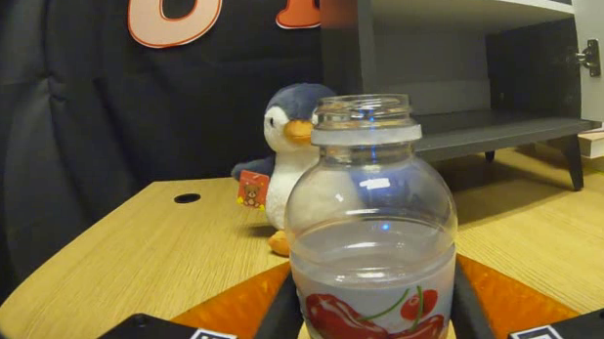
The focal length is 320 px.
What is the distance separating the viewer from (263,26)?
2.152 feet

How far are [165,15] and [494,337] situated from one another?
856 millimetres

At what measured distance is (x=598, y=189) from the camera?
13.93 inches

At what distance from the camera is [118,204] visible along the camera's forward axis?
0.818 m

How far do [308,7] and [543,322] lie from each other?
2.438ft

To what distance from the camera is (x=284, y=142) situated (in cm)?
36.5

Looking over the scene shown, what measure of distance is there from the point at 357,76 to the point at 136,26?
679mm

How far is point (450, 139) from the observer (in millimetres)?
347

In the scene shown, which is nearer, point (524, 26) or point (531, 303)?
point (531, 303)

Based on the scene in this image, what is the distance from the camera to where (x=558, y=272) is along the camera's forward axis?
0.230 metres

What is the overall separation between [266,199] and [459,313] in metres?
0.339

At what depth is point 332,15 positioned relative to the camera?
40.3cm

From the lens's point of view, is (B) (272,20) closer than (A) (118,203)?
Yes

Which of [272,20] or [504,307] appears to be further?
[272,20]

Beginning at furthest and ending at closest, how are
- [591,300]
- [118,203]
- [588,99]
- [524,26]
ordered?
1. [118,203]
2. [524,26]
3. [588,99]
4. [591,300]

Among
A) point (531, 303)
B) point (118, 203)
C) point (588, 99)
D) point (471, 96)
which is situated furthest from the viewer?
point (118, 203)

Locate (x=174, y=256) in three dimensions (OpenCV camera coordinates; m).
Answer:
(-0.182, 0.141, 0.399)

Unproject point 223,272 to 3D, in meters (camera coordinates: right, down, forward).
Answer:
(-0.102, 0.146, 0.365)

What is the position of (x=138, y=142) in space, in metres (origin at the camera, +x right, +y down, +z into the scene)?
(-0.446, -0.063, 0.762)

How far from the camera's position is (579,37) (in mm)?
278

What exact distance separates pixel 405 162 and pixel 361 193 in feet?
0.069

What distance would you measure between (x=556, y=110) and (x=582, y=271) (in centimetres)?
31.9

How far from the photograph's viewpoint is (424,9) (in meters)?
0.328
